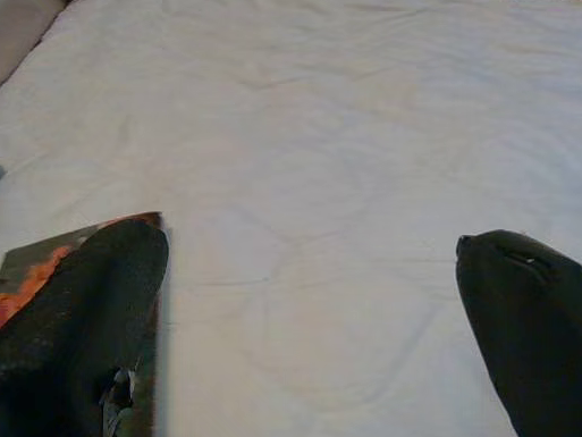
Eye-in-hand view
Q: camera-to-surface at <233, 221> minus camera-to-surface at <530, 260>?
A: 32.6 cm
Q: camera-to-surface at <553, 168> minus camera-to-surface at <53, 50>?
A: -41.3 cm
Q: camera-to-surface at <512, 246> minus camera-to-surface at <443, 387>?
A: -20.2 cm
